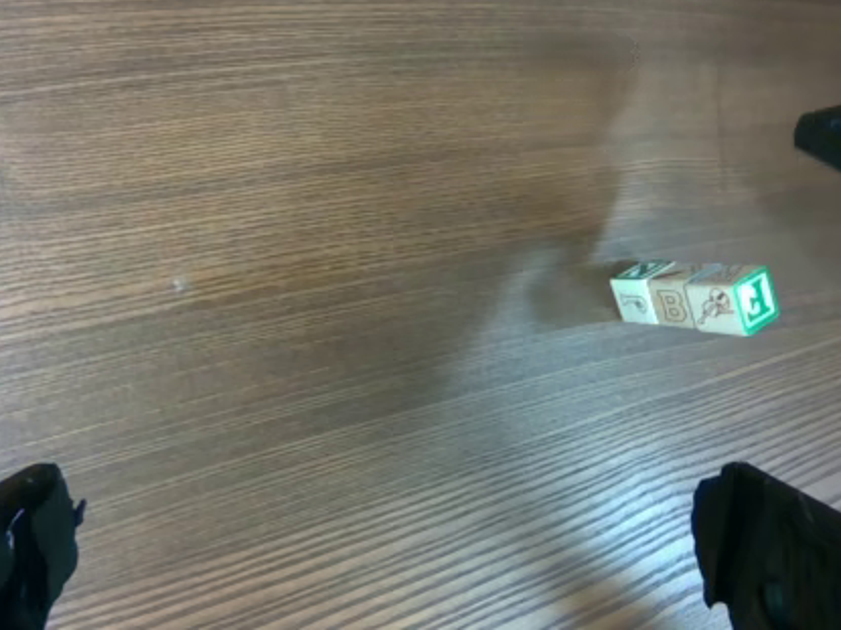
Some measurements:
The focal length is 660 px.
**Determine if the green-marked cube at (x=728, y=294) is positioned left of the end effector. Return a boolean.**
false

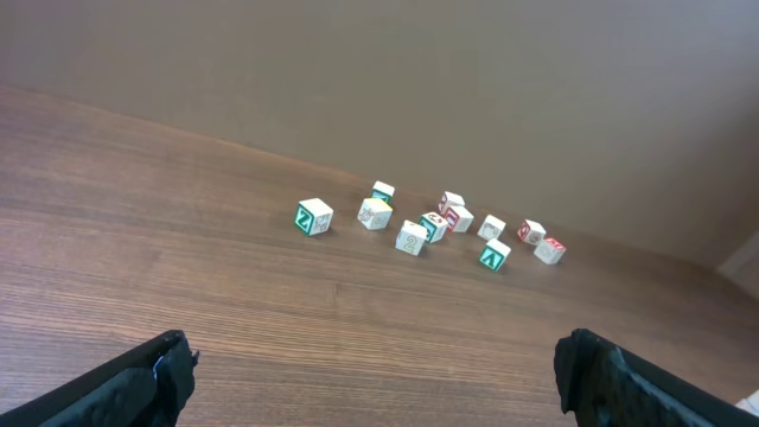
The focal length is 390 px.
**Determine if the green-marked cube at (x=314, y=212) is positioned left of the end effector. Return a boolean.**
true

